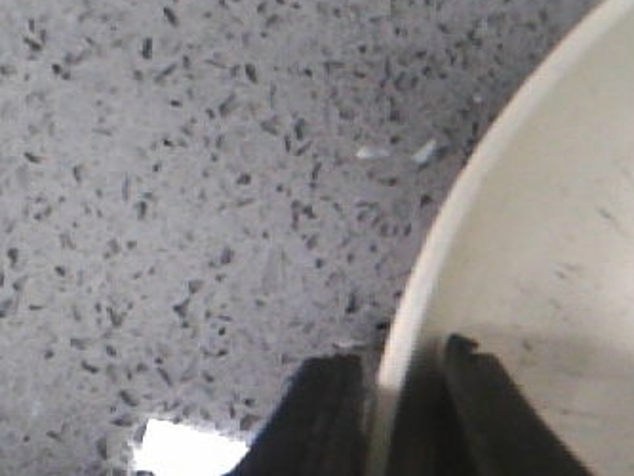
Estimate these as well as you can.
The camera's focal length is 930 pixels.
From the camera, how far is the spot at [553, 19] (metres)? 0.139
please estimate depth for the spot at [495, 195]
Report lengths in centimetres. 13.4
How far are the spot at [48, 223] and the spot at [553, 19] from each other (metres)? 0.084
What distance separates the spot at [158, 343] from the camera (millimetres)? 146
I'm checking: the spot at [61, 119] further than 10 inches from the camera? No.
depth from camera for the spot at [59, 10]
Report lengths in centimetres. 15.3
